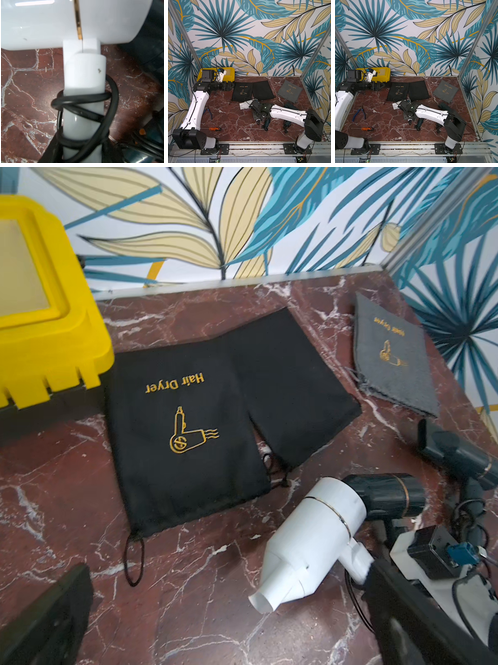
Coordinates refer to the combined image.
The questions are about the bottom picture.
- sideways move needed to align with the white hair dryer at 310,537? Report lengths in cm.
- That's 8.9 centimeters to the right.
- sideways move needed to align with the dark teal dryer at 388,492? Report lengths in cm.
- That's 23.7 centimeters to the right.
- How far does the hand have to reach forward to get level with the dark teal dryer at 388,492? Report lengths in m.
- Still 0.259 meters.
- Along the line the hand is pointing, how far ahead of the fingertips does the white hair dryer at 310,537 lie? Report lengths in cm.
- Roughly 15.3 centimeters.
